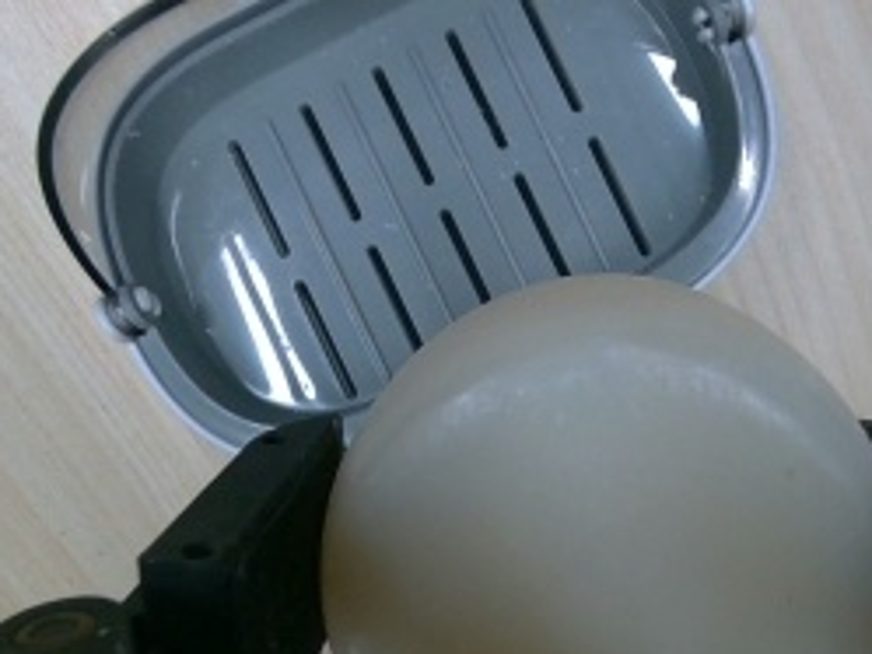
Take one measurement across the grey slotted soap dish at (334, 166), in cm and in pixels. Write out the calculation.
Real size ≈ 16.2 cm
Edge pixels: (57, 222), (751, 222)
Apparent size = 751 - 57 = 694 px
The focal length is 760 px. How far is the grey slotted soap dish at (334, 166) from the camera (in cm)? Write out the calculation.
Distance = focal length × real size / apparent size = 760 × 16.2 / 694 = 17.7 cm
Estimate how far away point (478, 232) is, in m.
0.183
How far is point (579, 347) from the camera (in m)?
0.069
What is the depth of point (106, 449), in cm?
19.8
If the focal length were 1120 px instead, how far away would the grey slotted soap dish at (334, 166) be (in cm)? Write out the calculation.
Distance = focal length × real size / apparent size = 1120 × 16.2 / 694 = 26.1 cm
